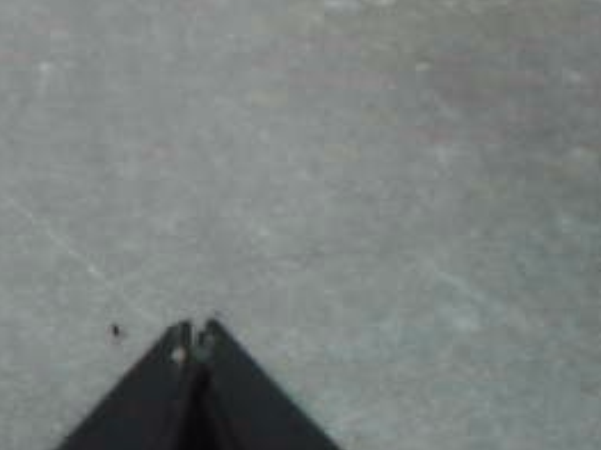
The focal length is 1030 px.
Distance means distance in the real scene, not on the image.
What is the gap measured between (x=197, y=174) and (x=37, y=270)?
0.065m

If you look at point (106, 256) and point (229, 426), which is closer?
point (229, 426)

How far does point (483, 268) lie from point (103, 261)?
11.0cm

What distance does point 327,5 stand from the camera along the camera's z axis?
1.405ft

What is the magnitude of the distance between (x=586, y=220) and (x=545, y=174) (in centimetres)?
2.4

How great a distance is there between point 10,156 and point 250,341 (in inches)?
4.29

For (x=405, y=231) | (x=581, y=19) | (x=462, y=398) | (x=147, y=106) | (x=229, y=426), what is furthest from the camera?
(x=581, y=19)

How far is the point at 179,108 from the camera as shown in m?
0.361

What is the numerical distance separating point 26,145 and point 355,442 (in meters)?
0.151

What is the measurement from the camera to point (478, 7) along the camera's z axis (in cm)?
43.8

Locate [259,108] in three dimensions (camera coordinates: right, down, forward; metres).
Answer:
(-0.014, -0.041, 0.365)

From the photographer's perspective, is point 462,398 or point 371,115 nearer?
point 462,398

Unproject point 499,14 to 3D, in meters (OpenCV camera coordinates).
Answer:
(0.082, -0.087, 0.435)

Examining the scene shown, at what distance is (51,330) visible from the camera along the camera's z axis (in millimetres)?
274

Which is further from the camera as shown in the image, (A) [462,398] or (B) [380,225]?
(B) [380,225]

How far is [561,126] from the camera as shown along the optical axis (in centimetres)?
37.4

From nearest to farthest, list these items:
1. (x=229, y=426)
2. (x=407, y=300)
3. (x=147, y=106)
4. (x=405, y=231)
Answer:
(x=229, y=426), (x=407, y=300), (x=405, y=231), (x=147, y=106)

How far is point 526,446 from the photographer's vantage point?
0.263 m

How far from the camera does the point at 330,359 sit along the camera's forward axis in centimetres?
27.7

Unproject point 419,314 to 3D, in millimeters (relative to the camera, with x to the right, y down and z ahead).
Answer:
(32, 24, 294)

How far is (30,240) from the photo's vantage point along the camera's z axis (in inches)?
11.83

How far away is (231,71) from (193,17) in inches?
1.74

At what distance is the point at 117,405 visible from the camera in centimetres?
10.6
